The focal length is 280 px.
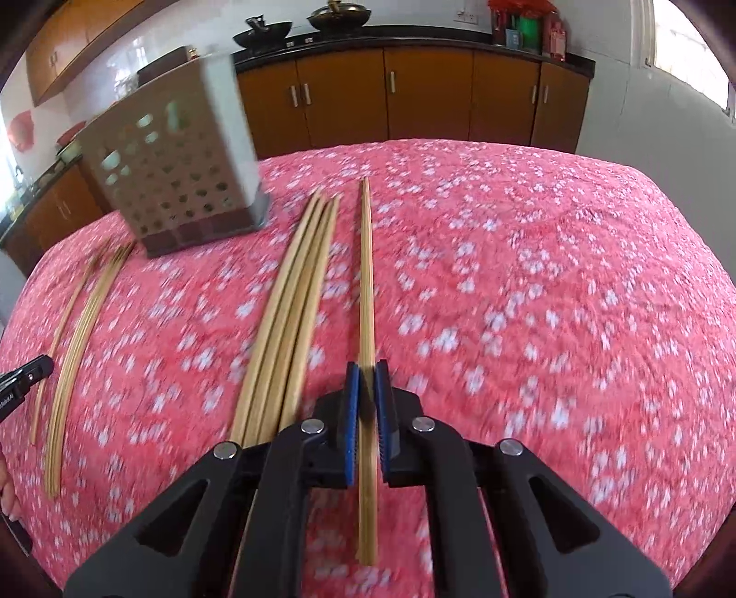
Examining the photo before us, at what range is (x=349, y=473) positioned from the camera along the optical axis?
63 mm

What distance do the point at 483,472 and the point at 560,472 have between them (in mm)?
71

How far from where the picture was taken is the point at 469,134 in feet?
4.012

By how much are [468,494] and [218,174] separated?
0.218m

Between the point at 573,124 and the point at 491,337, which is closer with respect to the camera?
the point at 491,337

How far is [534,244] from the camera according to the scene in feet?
0.590

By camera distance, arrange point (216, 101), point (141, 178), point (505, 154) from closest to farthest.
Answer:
point (216, 101), point (141, 178), point (505, 154)

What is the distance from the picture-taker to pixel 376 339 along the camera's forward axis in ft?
0.469

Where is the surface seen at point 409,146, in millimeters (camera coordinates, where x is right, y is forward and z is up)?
(49, 291, 175)

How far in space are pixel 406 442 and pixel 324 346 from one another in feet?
0.264

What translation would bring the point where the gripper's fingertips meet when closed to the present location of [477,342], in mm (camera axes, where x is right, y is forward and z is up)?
(55, 7, 14)

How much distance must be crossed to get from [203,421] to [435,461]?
0.119 metres

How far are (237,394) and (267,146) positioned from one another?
1.409 metres

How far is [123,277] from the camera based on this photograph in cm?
19.5

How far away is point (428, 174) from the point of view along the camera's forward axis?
247 millimetres

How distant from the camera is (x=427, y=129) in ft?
3.972

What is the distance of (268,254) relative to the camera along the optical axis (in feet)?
0.623

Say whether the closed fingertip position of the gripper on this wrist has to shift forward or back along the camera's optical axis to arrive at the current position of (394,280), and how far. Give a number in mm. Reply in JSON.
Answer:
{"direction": "forward", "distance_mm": 38}

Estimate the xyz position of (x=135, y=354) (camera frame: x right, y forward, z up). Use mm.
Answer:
(-158, 143, -38)

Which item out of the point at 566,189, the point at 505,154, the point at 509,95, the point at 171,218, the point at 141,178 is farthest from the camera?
the point at 509,95

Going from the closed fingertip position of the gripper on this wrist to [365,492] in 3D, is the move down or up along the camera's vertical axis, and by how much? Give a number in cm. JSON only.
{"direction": "down", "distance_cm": 4.2}

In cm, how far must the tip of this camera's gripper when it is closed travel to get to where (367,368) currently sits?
0.4

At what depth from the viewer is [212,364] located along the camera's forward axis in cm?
13.9

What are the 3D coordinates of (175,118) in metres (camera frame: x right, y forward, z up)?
(-0.123, 0.123, 0.116)

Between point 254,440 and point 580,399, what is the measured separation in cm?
16.0

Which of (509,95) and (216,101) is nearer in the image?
(216,101)

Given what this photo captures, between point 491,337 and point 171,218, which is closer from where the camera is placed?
point 491,337
